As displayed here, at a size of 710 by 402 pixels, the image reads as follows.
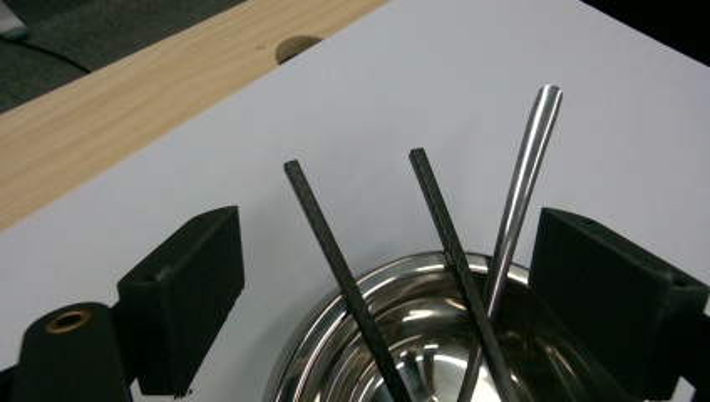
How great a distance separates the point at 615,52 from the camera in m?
0.305

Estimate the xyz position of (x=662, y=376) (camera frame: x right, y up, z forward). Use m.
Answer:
(0.057, -0.032, 0.067)

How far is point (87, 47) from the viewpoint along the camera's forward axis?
1.133 m

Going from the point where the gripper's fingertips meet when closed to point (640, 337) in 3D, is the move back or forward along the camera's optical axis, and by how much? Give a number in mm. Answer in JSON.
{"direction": "back", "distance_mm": 46}

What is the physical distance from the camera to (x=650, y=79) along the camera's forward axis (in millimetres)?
294

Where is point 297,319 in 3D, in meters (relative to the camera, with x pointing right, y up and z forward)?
(-0.028, -0.057, 0.176)

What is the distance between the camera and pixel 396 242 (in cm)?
20.1

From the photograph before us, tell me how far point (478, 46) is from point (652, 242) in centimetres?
18.3

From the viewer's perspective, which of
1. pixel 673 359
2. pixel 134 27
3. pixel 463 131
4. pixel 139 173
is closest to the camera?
pixel 673 359

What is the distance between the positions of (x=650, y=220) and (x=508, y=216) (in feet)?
0.519

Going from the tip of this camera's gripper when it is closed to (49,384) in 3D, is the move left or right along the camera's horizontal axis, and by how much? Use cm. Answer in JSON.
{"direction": "left", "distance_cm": 5.0}

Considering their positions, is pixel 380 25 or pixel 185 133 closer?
pixel 185 133

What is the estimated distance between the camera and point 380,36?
0.280 metres

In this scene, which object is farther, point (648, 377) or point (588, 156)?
point (588, 156)

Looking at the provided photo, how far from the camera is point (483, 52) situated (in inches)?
11.21

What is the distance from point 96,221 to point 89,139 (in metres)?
0.078

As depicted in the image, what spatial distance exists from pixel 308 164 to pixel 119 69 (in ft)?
0.553

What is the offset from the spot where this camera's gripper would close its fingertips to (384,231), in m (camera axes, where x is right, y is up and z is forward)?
(0.007, -0.010, 0.090)

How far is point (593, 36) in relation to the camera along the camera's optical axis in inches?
12.27

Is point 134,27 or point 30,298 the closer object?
point 30,298

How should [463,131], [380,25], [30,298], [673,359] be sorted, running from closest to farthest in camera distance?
[673,359], [30,298], [463,131], [380,25]

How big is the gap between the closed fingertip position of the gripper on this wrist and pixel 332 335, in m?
0.045

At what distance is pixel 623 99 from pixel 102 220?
36.3 cm

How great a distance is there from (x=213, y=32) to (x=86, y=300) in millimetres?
219

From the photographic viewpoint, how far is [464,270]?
14.2cm

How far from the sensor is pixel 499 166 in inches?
9.22

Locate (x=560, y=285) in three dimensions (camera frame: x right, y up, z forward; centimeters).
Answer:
(5.1, -2.1, 8.9)
